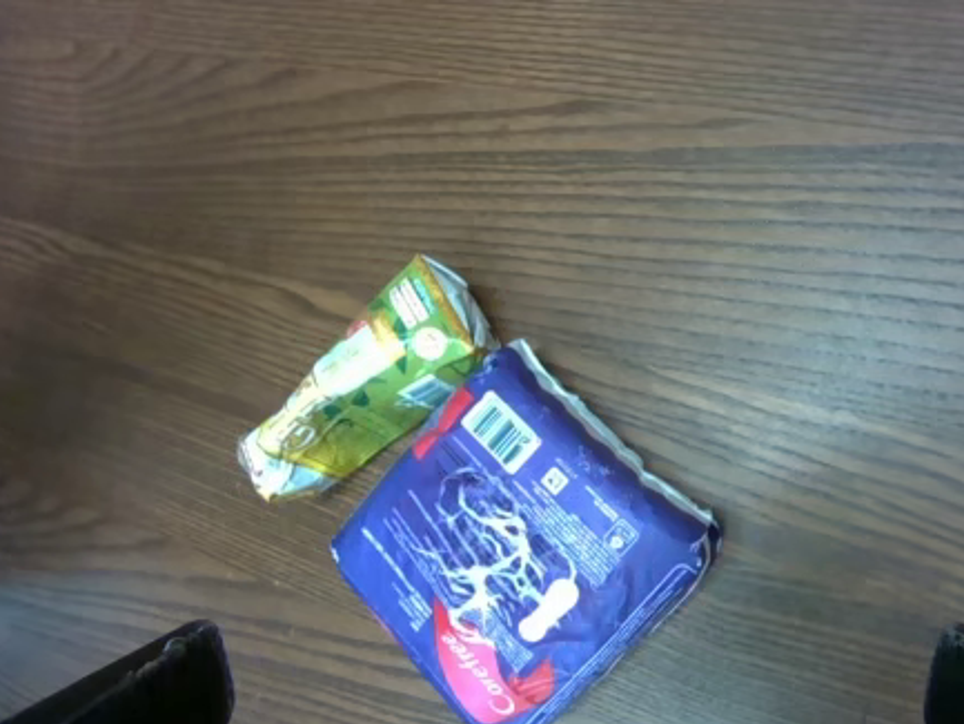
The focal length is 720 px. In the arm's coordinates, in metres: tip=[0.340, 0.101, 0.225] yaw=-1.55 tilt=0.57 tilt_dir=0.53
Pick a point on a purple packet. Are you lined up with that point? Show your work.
Purple packet: pixel (524, 549)
Going straight down, the gripper lands at: (735, 509)
Error right in the picture ~ -0.076 m
Error up in the picture ~ -0.012 m
Picture right, in the arm's axes = (cos(yaw), sin(yaw)) = (cos(-1.55), sin(-1.55)) = (0.021, -1.000)
Picture up, in the arm's axes = (-sin(yaw), cos(yaw)) = (1.000, 0.021)
Move = error right * picture right + error up * picture up = -0.076 * (0.021, -1.000) + (-0.012) * (1.000, 0.021) = (-0.014, 0.076) m
New position = tip + move = (0.340, 0.101) + (-0.014, 0.076) = (0.326, 0.177) m
Distance to move = sqrt((-0.014)**2 + 0.076**2) = 0.077 m
Lined up (within 0.02 m)? 0.077 >= 0.02, so no
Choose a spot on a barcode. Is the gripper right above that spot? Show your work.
Barcode: pixel (495, 424)
Going straight down, the gripper lands at: (735, 509)
Error right in the picture ~ -0.090 m
Error up in the picture ~ 0.037 m
Picture right, in the arm's axes = (cos(yaw), sin(yaw)) = (cos(-1.55), sin(-1.55)) = (0.021, -1.000)
Picture up, in the arm's axes = (-sin(yaw), cos(yaw)) = (1.000, 0.021)
Move = error right * picture right + error up * picture up = -0.090 * (0.021, -1.000) + 0.037 * (1.000, 0.021) = (0.035, 0.091) m
New position = tip + move = (0.340, 0.101) + (0.035, 0.091) = (0.375, 0.192) m
Distance to move = sqrt(0.035**2 + 0.091**2) = 0.097 m
Lined up (within 0.02 m)? 0.097 >= 0.02, so no
